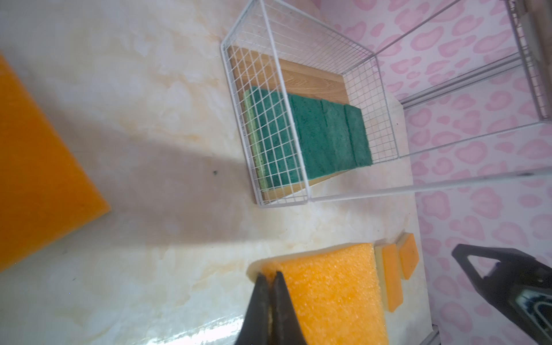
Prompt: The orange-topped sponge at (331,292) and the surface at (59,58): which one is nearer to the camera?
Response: the orange-topped sponge at (331,292)

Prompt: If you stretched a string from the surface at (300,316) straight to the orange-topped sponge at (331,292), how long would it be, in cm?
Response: approximately 2.7 cm

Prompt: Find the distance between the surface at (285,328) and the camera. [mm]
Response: approximately 61 mm

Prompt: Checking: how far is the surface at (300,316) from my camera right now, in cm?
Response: approximately 9.4 cm

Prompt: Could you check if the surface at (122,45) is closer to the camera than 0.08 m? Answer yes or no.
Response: no

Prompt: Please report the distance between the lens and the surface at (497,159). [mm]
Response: approximately 576 mm

